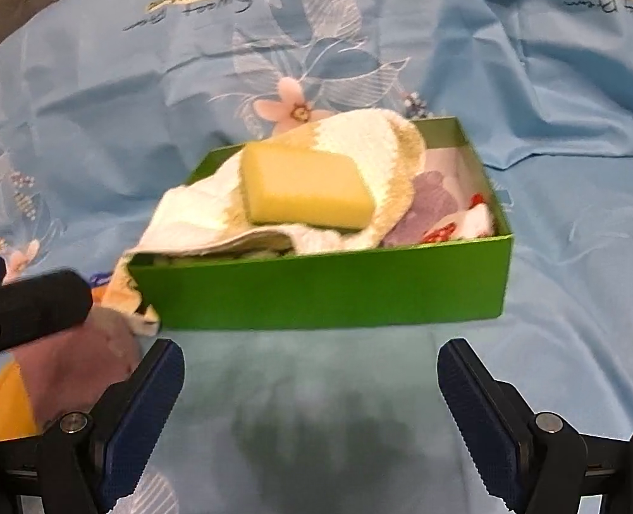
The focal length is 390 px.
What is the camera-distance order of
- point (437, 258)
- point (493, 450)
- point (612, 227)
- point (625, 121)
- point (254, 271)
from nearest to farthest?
1. point (493, 450)
2. point (437, 258)
3. point (254, 271)
4. point (612, 227)
5. point (625, 121)

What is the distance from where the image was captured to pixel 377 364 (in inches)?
9.77

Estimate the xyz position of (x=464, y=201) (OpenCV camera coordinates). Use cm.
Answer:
(14.2, -5.2, 35.2)

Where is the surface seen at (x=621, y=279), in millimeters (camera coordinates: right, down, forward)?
(253, 22, 251)

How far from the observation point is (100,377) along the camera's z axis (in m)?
0.257

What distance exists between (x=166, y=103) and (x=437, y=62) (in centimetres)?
30.1

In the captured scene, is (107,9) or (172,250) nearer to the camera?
(172,250)

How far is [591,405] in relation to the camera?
7.43 inches

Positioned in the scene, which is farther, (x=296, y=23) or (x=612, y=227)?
(x=296, y=23)

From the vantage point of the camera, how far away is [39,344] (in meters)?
0.270

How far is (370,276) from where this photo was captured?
0.238m

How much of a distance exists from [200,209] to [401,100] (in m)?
0.235

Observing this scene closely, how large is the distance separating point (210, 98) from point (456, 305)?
32.2 cm

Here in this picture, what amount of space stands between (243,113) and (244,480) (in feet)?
1.145

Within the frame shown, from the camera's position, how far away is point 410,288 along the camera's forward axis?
0.242 metres

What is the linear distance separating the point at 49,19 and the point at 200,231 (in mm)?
448

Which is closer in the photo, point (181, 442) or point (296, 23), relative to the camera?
point (181, 442)

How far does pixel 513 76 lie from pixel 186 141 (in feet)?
1.280

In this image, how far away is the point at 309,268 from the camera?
9.44 inches

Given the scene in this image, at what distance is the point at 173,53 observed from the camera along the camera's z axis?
373 millimetres

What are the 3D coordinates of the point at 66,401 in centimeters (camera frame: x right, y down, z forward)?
(-19.1, 11.5, 24.1)

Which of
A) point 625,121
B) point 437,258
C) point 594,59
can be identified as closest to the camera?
point 437,258

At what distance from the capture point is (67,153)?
44.7 cm
